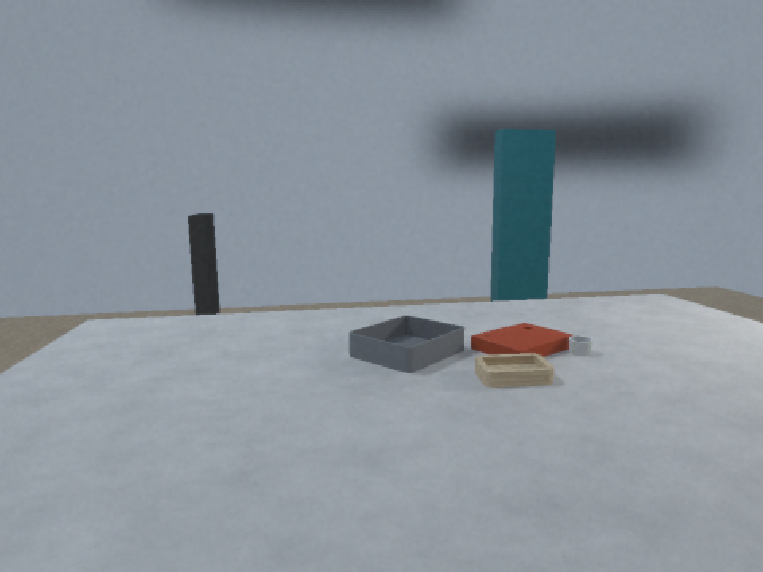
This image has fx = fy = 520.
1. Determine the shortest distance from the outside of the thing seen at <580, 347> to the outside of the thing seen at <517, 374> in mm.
83
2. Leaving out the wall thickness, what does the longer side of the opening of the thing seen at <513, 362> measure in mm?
71
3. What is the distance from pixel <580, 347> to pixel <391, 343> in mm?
268
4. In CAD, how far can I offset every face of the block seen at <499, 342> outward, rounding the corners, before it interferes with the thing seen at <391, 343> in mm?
11
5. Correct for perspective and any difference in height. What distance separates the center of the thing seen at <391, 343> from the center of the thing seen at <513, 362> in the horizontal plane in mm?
164
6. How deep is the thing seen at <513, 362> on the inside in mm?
11
